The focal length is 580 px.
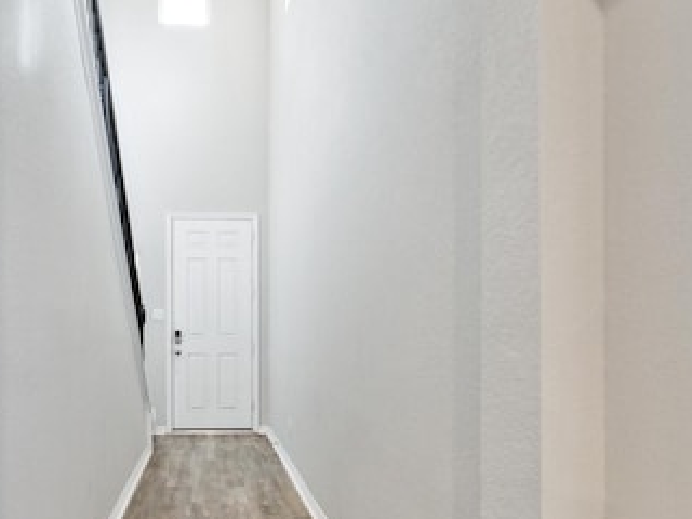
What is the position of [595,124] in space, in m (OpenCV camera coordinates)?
(0.39, -0.21, 1.09)

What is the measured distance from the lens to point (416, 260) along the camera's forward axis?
1.75 metres

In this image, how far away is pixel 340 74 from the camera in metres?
2.80

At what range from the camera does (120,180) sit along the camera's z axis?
285 cm

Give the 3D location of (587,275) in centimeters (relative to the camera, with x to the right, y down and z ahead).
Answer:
(38, 4, 107)

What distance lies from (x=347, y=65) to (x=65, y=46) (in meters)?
1.22

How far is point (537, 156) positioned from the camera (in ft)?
3.54

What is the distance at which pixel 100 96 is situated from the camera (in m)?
2.37

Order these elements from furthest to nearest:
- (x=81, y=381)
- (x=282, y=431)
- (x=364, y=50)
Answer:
(x=282, y=431) → (x=364, y=50) → (x=81, y=381)

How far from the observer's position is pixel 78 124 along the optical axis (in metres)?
2.05

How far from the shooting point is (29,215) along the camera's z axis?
4.71 feet

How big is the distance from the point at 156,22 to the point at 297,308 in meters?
3.40

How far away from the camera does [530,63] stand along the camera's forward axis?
1.11m

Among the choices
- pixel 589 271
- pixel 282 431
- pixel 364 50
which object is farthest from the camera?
pixel 282 431

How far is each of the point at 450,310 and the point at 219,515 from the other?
2.11 m

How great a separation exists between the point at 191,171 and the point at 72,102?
3.55m

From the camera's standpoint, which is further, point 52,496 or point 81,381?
point 81,381

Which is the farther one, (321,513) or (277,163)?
(277,163)

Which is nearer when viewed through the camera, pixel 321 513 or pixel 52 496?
pixel 52 496

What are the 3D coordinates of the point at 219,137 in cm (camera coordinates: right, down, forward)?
(-125, -116, 557)

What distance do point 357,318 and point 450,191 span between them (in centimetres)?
96

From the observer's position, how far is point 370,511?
2047 millimetres

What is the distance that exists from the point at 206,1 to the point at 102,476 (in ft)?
16.0
